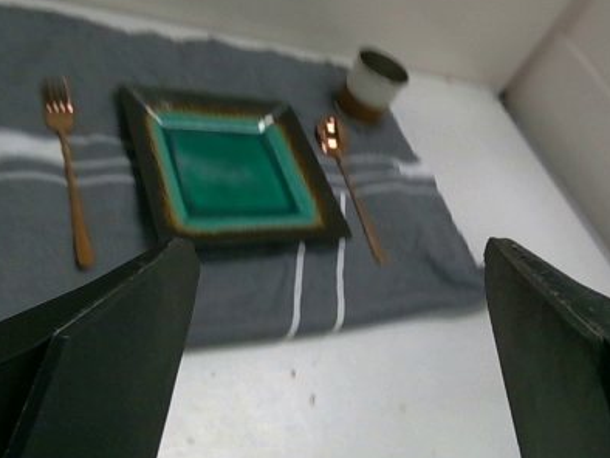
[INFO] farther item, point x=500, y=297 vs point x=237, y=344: point x=237, y=344
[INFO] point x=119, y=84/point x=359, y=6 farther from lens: point x=359, y=6
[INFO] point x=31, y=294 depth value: 46.8cm
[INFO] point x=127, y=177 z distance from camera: 56.9cm
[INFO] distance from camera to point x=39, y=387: 8.3cm
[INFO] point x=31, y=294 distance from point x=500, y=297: 41.5cm
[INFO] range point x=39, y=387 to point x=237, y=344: 44.9cm
